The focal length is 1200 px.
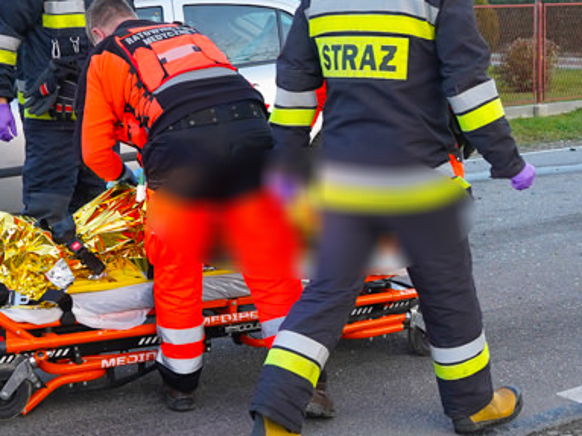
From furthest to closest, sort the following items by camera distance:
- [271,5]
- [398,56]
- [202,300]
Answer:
1. [271,5]
2. [202,300]
3. [398,56]

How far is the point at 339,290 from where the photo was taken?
4.32 metres

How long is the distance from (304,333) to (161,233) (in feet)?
2.72

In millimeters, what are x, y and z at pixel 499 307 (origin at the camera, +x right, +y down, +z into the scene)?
(1129, 485, 6498)

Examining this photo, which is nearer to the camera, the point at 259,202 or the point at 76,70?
the point at 259,202

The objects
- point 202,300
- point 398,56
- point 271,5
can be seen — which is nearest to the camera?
point 398,56

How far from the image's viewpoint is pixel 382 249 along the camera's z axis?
4.43 m

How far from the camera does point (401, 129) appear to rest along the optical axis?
4.28 m

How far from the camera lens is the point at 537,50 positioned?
16729 millimetres

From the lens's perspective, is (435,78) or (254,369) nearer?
(435,78)

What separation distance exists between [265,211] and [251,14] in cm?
362

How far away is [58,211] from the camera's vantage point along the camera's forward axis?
5.79 metres

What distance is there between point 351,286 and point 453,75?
840 mm

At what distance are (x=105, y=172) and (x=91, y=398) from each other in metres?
1.01

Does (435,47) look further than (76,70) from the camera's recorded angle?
No

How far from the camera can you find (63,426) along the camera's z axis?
16.1 feet

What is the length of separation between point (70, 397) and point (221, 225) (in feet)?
3.49

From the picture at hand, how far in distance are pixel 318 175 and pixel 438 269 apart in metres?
0.57

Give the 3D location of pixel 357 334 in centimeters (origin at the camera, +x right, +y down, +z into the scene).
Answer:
(30, 53, 544)

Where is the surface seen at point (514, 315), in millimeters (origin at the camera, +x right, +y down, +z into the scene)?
(1184, 515, 6349)

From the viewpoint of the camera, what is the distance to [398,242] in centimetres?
435

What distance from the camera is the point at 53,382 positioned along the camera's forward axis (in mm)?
4895

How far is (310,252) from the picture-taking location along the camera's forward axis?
4612 mm
